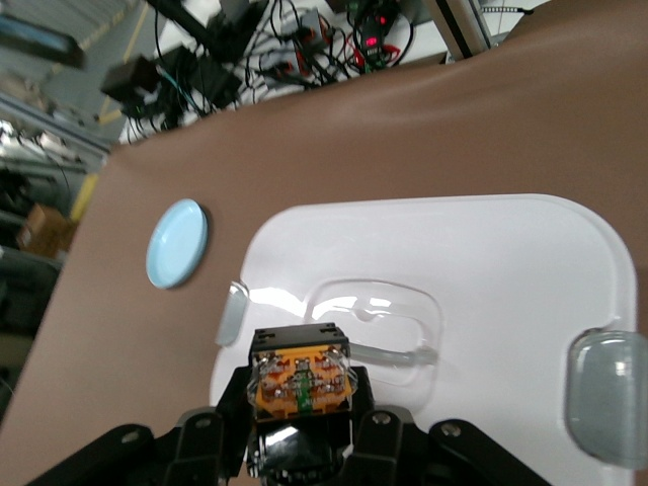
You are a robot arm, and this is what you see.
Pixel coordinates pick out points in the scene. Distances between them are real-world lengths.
The Euclidean distance from pixel (466, 108) to pixel (533, 255) measures 30.6 centimeters.
The estimated distance from pixel (455, 204) to pixel (170, 426) is 59.3 centimeters.
The range from the camera to pixel (170, 426) is 63.7 centimeters.
The camera's distance to pixel (455, 204) comes out to 28.9 centimeters.
The z-distance from the camera to pixel (466, 108) is 48.9 centimeters.
The distance from the camera to pixel (245, 76) is 87.8 centimeters.
